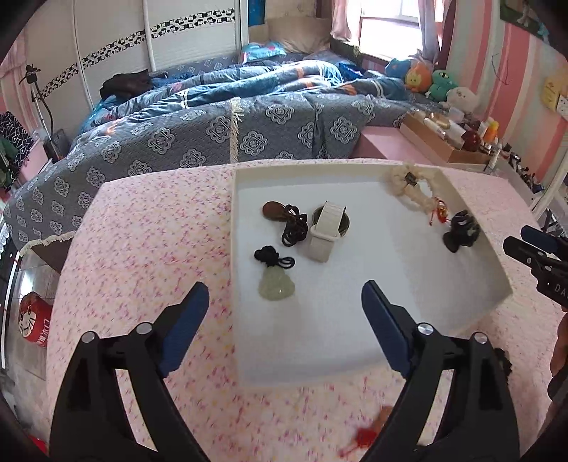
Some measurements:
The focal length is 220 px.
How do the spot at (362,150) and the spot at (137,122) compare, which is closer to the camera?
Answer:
The spot at (362,150).
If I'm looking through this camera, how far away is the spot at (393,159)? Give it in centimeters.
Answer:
51.4 cm.
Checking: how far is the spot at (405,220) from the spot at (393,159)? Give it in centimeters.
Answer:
33.6 cm.
